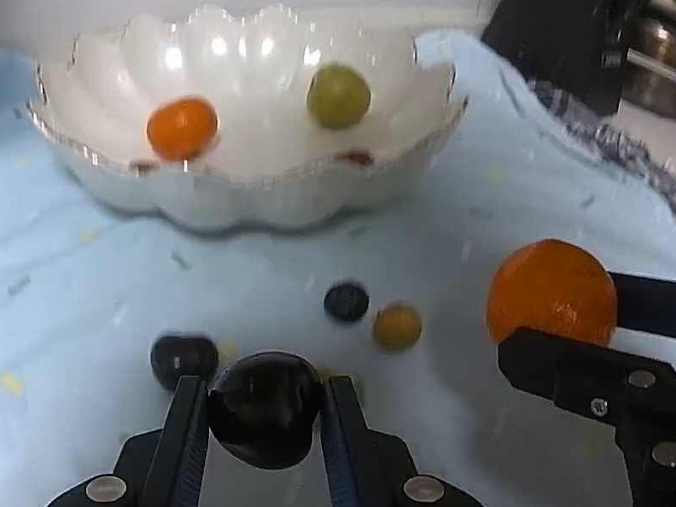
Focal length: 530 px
the depth move for the green round fruit seen at (x=338, y=95) to reach the scalloped white bowl seen at (x=291, y=176), relative to the camera, is closer
Since the light blue cloth seen at (x=6, y=376) won't move, the orange seen at (x=551, y=288) must go to the left in the image to meet it.
the depth move for the dark berry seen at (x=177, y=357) to reach the green round fruit seen at (x=338, y=95), relative to the camera, is farther
Distance to the camera of the dark berry, compared with the orange seen at (x=551, y=288): farther.
direction to move the dark berry to reach the orange seen at (x=551, y=288), left or right: right
In this shot, the vertical image direction of the orange seen at (x=551, y=288) with respect to the scalloped white bowl seen at (x=291, y=176) is down.
The side of the image the dark berry must move toward to reach the scalloped white bowl seen at (x=291, y=176) is the right.
